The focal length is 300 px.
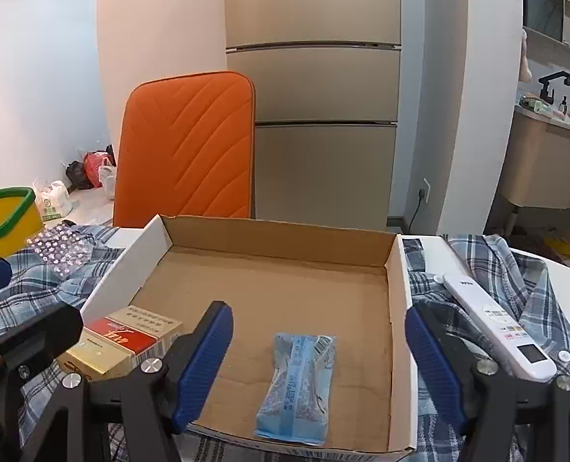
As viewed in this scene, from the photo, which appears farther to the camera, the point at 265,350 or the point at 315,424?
the point at 265,350

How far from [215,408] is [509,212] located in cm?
190.7

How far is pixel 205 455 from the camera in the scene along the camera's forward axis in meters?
0.14

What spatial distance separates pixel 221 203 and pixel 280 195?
54.5 centimetres

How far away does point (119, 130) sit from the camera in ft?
4.85

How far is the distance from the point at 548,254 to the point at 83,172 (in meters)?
3.83

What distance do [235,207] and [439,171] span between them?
96.2 cm

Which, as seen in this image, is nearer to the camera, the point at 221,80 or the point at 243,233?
the point at 243,233

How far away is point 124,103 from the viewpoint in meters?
1.38

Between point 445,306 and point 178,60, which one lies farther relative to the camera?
point 178,60

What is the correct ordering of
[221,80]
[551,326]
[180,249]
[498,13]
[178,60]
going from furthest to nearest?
[178,60] → [498,13] → [221,80] → [180,249] → [551,326]

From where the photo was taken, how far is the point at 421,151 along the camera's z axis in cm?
129.2

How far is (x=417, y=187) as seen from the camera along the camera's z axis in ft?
4.54

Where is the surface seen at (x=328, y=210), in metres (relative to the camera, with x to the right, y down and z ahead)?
(0.151, -0.073, 1.046)

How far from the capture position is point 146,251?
0.916 feet

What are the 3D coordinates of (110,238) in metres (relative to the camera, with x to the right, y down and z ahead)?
(-0.237, 0.010, 0.357)

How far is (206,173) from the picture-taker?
504 mm

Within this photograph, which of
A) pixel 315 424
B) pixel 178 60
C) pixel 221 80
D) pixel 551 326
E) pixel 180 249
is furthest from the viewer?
pixel 178 60

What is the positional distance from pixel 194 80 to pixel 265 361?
1.574 ft

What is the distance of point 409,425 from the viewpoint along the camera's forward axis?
0.12 m

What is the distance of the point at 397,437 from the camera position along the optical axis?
13.2cm

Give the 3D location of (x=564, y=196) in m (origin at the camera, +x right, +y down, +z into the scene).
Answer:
(1.295, -0.161, 0.935)

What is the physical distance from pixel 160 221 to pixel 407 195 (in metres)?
1.51
